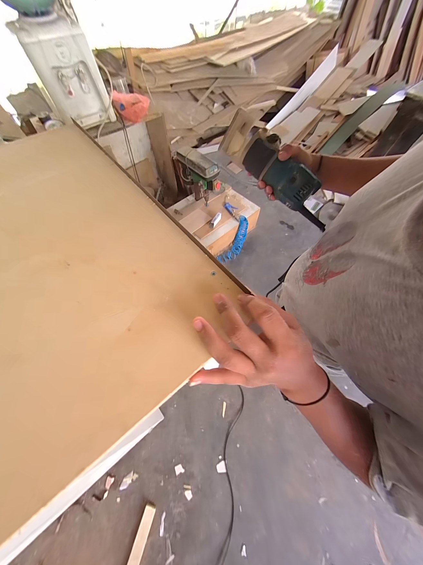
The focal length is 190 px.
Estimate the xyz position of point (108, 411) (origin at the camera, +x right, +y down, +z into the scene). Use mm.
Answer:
(-86, 107, 155)

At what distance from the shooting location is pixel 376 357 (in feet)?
0.655

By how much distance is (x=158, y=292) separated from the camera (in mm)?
209

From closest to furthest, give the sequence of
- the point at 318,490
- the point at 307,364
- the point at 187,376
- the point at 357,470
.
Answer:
1. the point at 187,376
2. the point at 307,364
3. the point at 357,470
4. the point at 318,490

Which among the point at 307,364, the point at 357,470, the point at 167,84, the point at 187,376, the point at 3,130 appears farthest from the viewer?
the point at 167,84

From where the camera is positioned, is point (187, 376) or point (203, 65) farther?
point (203, 65)

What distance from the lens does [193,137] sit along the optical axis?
214.4 centimetres

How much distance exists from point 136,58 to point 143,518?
9.964ft

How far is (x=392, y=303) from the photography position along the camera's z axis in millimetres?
186

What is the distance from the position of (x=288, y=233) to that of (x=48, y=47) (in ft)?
6.370

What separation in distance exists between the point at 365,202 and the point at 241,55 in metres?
2.729

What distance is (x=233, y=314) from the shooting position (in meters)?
0.178

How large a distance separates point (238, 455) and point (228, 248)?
4.828 ft

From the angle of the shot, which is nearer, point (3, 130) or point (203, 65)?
point (3, 130)

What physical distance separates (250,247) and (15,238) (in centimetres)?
167.2

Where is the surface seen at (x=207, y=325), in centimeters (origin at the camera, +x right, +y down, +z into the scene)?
(-0.4, 4.0, 17.5)

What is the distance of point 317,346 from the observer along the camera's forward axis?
377 millimetres

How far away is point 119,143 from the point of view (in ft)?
5.480

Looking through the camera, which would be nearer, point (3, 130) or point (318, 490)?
point (318, 490)

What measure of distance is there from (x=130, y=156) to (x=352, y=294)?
2062mm

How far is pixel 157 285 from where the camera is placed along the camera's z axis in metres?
0.214

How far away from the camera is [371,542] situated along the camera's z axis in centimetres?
91.1

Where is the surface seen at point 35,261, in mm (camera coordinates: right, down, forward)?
(-215, -26, 228)
